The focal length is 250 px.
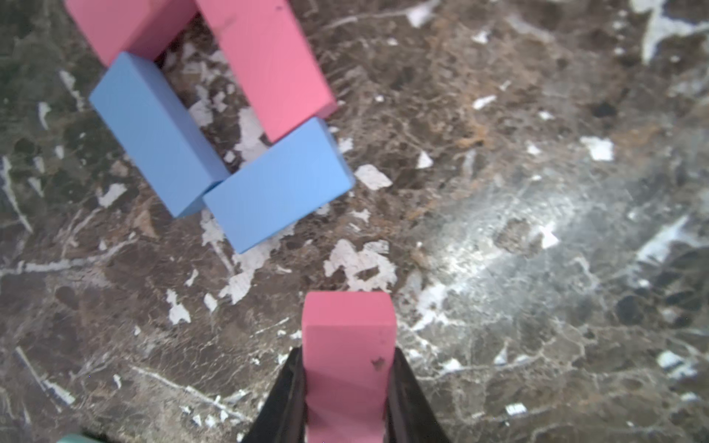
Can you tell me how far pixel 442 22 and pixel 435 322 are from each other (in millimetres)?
118

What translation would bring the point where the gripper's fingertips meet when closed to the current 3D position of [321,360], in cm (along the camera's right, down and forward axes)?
(-0.8, -0.9, -1.6)

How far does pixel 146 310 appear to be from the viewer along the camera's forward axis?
149 mm

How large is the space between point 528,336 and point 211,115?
174 millimetres

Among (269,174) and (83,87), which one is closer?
(269,174)

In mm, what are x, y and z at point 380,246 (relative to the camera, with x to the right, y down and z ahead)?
(16, 11, 113)

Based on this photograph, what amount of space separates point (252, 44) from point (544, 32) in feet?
0.341

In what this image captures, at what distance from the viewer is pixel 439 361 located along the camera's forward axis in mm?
124

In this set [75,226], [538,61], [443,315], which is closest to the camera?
[538,61]

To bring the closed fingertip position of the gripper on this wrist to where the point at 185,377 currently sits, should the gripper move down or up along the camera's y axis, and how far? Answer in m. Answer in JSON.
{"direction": "down", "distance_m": 0.042}

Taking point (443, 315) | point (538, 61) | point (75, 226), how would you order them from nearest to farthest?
point (538, 61) → point (443, 315) → point (75, 226)

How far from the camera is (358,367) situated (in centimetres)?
8.0

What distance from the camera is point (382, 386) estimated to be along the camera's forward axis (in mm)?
83

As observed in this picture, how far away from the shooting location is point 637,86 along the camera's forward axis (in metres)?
0.086

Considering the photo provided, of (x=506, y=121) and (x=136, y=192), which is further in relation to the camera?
(x=136, y=192)

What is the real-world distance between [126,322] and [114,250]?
0.148 ft

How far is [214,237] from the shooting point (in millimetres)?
129

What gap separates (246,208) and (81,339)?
0.551ft

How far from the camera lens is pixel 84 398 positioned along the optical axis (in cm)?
17.9

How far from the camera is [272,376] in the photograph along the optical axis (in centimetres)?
14.4

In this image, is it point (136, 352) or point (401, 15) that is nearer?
point (401, 15)

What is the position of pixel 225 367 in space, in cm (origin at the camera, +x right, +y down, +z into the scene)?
(-7.3, 8.2, 14.9)

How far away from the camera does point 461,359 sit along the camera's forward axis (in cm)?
12.2

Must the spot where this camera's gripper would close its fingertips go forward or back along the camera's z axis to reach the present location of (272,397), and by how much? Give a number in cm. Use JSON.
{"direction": "back", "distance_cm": 2.6}

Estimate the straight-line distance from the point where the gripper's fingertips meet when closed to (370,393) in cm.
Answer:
1.5

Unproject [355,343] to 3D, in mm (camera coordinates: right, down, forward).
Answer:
(3, 36, 78)
